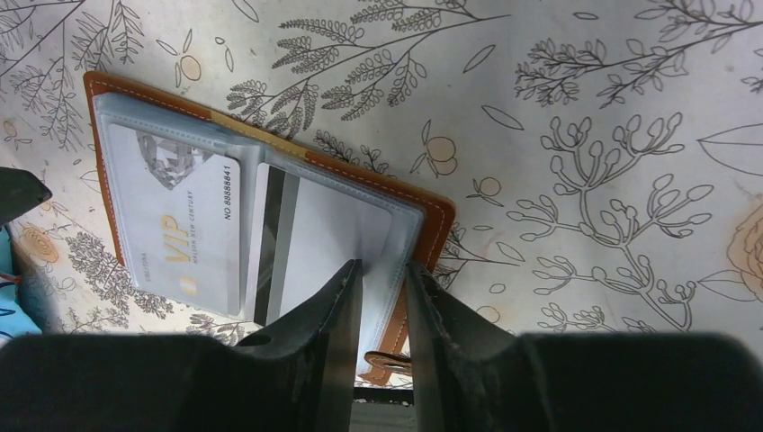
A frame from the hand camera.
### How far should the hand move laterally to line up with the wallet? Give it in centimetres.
Left 5.6 centimetres

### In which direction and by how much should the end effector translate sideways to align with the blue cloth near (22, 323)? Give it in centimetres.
Left 24.5 centimetres

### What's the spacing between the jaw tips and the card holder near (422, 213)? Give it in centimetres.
2.7 centimetres

